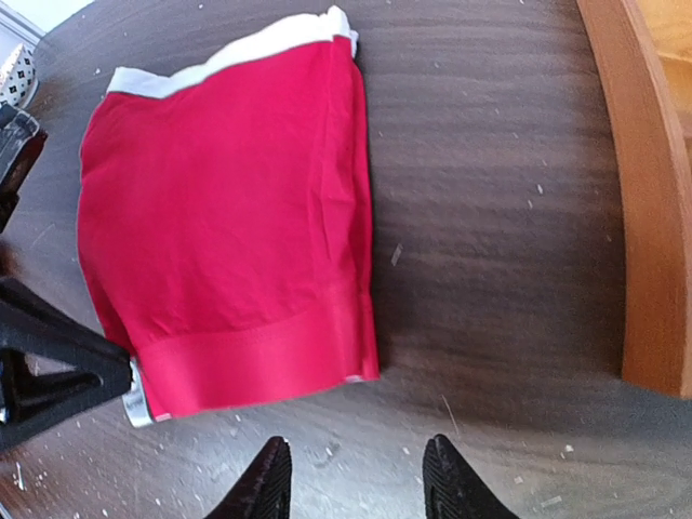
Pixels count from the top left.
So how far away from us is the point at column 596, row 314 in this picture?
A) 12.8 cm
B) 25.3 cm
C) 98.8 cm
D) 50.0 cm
A
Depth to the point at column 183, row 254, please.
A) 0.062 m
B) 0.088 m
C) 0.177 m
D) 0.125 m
C
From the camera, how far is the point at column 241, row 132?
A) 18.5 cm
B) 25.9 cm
A
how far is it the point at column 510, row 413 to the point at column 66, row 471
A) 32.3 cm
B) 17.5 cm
A
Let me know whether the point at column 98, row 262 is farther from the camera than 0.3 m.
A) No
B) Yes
A
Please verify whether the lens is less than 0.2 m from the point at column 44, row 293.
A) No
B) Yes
A
